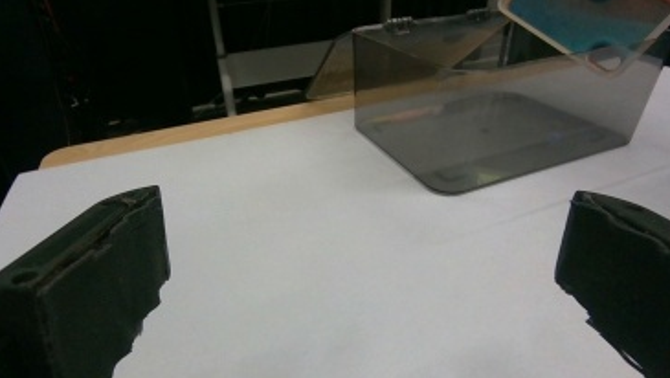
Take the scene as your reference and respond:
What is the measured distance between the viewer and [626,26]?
1.131 ft

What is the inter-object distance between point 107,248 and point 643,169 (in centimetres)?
40.9

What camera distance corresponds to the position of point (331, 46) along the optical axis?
42.2cm

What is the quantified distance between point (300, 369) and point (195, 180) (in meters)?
0.209

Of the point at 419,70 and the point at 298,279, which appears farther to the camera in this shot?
the point at 419,70

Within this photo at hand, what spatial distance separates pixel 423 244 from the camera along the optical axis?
268 mm

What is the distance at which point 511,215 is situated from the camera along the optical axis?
0.961 feet

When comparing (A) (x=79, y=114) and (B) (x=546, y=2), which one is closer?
(B) (x=546, y=2)

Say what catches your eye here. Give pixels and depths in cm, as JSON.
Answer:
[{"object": "case", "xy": [590, 13], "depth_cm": 36.1}]

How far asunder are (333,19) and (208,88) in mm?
665

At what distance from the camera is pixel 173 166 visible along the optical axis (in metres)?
0.369

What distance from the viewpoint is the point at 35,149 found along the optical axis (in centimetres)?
115.3

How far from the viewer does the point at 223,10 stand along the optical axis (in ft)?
5.515

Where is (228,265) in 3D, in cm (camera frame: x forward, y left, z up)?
(25.6, 6.9, -4.9)

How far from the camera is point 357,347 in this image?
8.01 inches

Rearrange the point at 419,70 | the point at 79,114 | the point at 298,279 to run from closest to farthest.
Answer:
the point at 298,279 → the point at 419,70 → the point at 79,114

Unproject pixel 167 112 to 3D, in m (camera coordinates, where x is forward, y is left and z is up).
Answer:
(1.640, 0.697, 0.317)

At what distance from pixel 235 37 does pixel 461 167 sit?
1672 mm
